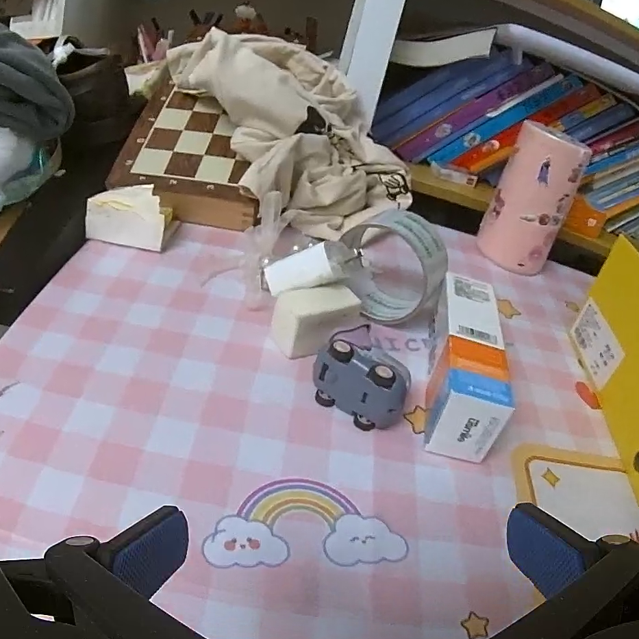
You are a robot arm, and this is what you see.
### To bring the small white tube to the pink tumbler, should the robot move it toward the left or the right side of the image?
Right.

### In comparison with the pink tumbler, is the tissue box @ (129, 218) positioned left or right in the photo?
Left.

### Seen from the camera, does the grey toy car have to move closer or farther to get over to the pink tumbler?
Farther.

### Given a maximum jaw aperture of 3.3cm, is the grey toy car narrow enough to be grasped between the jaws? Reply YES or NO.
NO.

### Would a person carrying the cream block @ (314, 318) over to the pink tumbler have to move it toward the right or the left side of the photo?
Right.

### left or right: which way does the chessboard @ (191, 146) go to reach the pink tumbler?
Right.

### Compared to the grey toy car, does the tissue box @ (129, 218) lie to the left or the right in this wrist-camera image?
Left.

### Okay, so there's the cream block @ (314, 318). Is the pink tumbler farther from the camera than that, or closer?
Farther.

